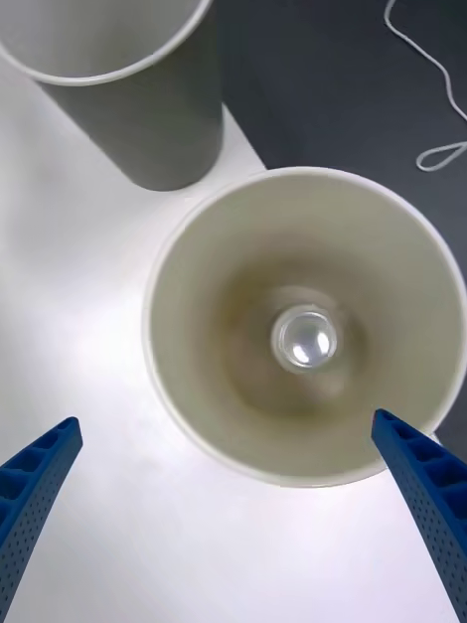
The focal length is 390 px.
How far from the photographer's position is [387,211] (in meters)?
0.266

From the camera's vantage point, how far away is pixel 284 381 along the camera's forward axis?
1.405ft

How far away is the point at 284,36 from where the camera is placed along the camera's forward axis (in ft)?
2.000

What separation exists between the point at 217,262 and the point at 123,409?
10.69 inches

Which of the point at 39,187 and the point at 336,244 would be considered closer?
the point at 336,244

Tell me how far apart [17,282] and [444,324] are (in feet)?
1.759

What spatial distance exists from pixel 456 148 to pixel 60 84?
52.8 cm

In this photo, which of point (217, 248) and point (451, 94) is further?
point (451, 94)

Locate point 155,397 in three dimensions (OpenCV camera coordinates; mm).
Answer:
(-101, 112, 504)

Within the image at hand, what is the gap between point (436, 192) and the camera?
57.3 cm

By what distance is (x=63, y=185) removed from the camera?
1.887 feet

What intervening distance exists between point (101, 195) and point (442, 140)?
51.1 cm

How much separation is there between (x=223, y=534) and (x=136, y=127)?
0.464 m

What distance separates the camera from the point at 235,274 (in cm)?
36.7

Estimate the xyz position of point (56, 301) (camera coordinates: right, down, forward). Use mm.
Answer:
(-247, -14, 539)

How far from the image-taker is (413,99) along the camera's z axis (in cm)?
60.1

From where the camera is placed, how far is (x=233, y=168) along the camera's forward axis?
555 millimetres

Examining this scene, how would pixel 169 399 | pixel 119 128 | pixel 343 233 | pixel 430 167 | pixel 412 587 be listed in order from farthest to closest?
pixel 430 167 > pixel 412 587 > pixel 119 128 > pixel 343 233 > pixel 169 399

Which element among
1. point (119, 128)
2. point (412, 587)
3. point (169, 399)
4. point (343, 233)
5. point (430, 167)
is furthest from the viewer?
point (430, 167)

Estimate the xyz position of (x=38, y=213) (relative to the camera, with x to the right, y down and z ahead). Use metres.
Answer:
(-0.288, -0.145, 0.569)

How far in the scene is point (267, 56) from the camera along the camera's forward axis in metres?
0.609

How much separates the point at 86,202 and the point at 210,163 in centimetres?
19.0
